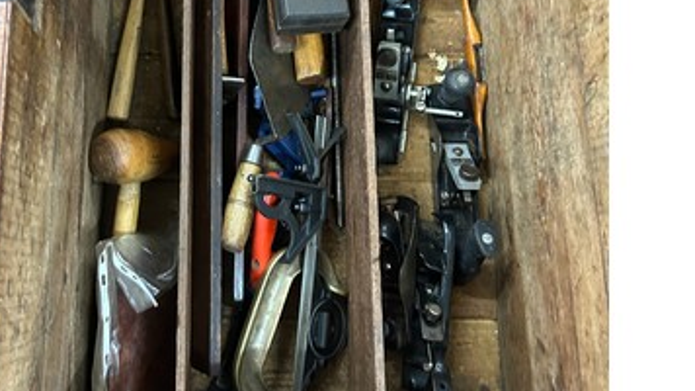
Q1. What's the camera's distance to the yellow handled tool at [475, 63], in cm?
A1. 99.4 cm

